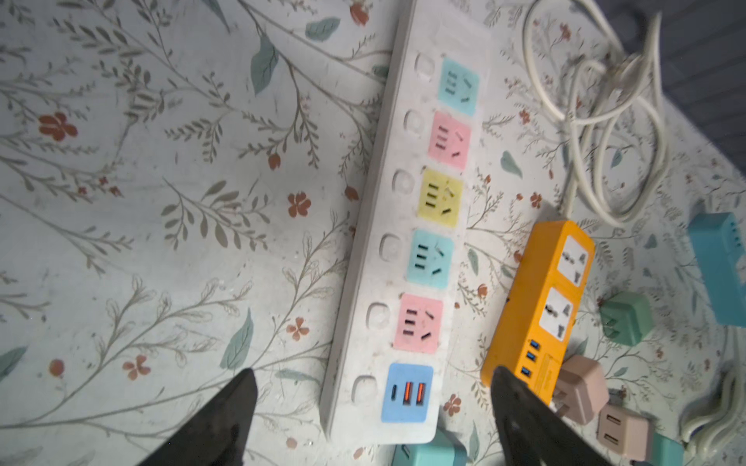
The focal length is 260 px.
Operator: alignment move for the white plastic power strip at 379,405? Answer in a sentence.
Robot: Relative to where the gripper currently aims, the white plastic power strip at 379,405 lies 0.4 centimetres to the right and 7.9 centimetres down.
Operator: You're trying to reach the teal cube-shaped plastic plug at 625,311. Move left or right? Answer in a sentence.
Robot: Measured against the claw, the teal cube-shaped plastic plug at 625,311 lies right.
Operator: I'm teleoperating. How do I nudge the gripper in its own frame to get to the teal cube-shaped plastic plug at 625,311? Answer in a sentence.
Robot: In the end effector's own frame, reaching the teal cube-shaped plastic plug at 625,311 takes a move of 26.9 centimetres to the right, 10.7 centimetres down and 14.9 centimetres forward.
